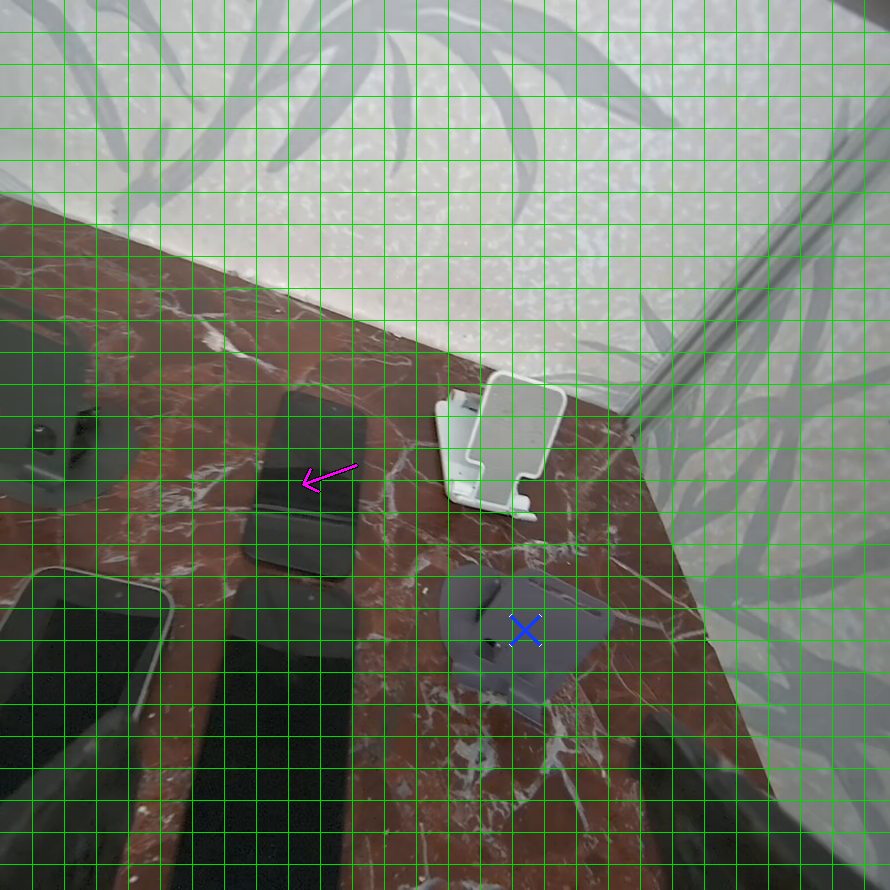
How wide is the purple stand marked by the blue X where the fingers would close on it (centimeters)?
The real width of the purple stand marked by the blue X is roughly 9 cm.
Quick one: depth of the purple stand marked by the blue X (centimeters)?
The camera sees the purple stand marked by the blue X at a depth of 27 cm.
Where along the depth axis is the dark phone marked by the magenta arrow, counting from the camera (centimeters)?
Judging by eye, the dark phone marked by the magenta arrow is 35 cm from the camera.
